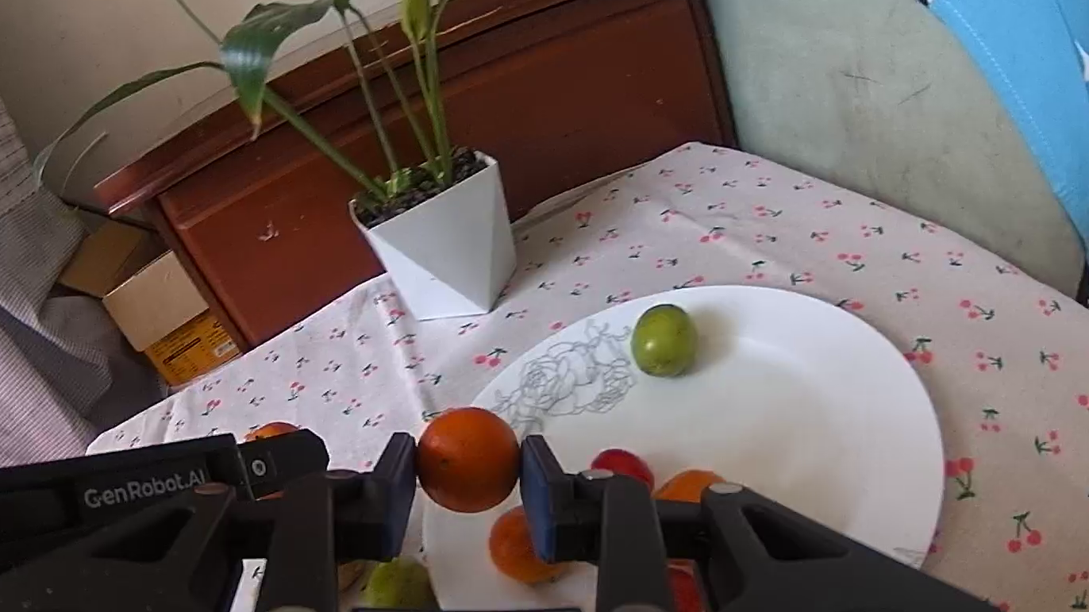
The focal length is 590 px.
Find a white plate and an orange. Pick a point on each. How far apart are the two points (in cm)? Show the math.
White plate: pixel (796, 400), depth ≈ 20.9 cm
Orange: pixel (470, 454), depth ≈ 13.2 cm
Difference in the image plane ≈ 13.2 cm
Depth difference = 20.9 - 13.2 = 7.7 cm
Straight-line distance = √(difference in the image plane² + depth difference²) = √(13.2² + 7.7²) = 15.3 cm
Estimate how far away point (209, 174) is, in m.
0.37
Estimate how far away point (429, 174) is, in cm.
35.6
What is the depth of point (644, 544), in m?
0.07
